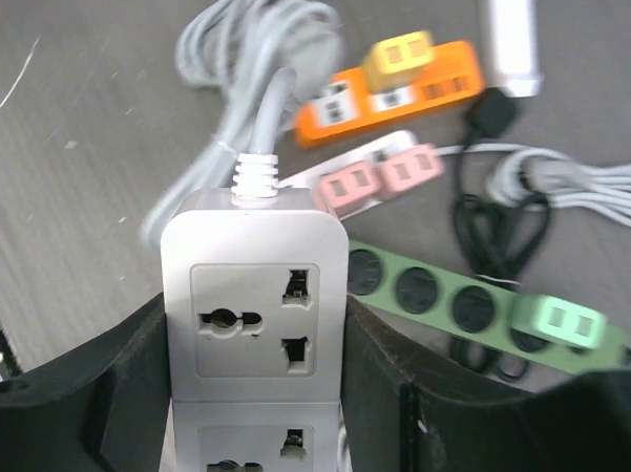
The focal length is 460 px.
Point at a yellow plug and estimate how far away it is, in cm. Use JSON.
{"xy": [395, 61], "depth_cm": 32.9}
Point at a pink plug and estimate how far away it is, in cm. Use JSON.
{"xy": [409, 168], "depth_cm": 32.6}
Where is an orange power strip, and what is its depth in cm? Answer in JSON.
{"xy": [349, 111], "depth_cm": 37.0}
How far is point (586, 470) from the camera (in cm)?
3.8
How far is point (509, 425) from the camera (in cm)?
4.5
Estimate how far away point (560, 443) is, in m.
0.041
